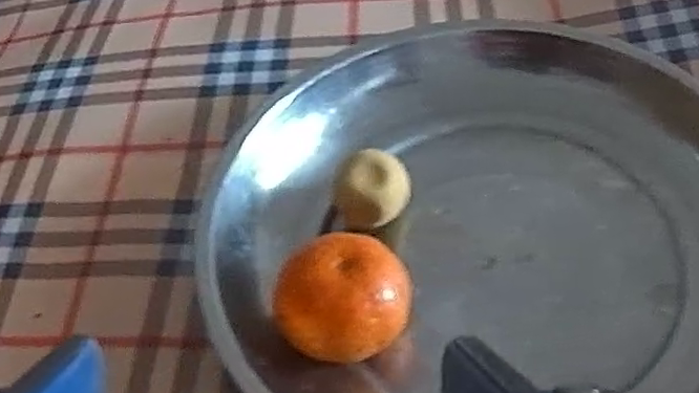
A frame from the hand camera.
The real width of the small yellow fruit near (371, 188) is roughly 1.2in.
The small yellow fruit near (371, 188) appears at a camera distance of 11.1in.
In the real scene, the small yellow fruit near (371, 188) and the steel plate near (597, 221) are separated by 3.5in, point to point.
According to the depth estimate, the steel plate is 11.0in from the camera.
